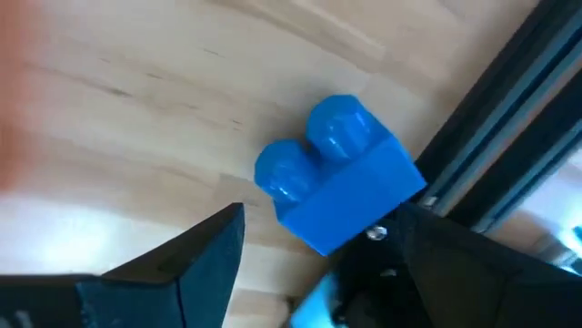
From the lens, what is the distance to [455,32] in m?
0.139

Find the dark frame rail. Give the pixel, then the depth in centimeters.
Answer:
[509,137], 16.9 centimeters

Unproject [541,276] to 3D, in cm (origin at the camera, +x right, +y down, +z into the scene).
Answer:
(4.8, 2.1, 5.6)

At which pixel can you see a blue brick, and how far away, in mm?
(341, 178), 131 mm

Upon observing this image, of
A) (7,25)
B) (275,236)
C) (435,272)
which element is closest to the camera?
(435,272)

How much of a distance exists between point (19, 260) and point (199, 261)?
0.160 m

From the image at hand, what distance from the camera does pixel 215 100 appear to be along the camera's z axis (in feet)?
0.436

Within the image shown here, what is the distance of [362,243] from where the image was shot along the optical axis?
0.185 metres

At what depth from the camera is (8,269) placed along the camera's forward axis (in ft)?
0.523

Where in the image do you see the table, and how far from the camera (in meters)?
(118,100), 0.124 meters

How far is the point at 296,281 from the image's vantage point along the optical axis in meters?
0.222

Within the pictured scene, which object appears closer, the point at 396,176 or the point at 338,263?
the point at 396,176

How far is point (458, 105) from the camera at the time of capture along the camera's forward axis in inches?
6.44

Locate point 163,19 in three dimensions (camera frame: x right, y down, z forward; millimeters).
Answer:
(-51, -56, 111)

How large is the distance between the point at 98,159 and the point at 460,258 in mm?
150

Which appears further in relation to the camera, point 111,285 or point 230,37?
point 230,37

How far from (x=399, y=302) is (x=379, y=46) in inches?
5.51

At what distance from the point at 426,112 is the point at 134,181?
160 millimetres

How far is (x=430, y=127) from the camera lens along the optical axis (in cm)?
16.8

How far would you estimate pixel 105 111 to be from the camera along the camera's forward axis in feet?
0.410
